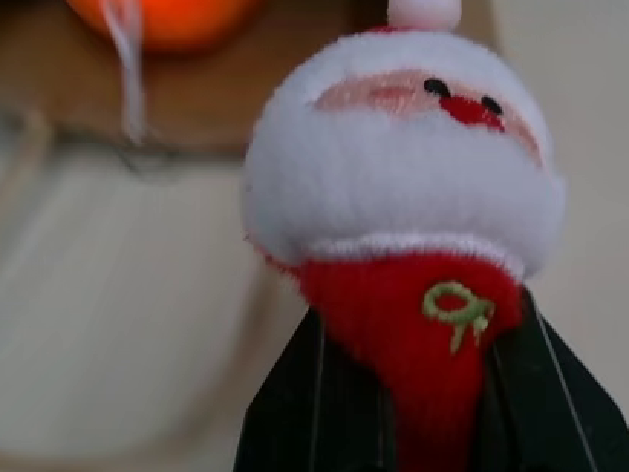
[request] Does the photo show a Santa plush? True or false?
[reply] True.
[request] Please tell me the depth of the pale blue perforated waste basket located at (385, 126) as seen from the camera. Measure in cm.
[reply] Not in the image.
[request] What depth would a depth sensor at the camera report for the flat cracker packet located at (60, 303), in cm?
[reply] Not in frame.
